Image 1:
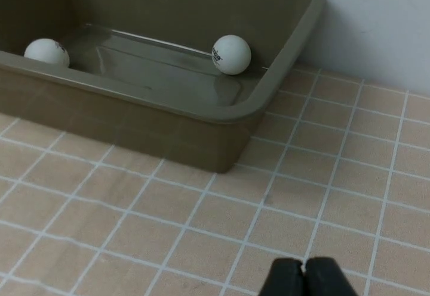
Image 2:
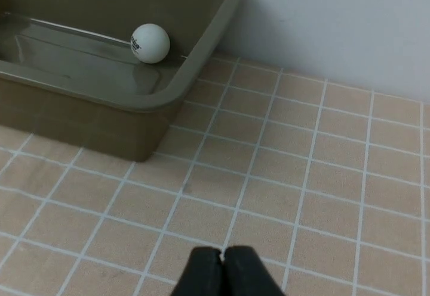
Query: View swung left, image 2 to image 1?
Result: yes
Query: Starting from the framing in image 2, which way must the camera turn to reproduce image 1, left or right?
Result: left
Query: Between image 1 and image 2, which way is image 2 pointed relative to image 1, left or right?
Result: right
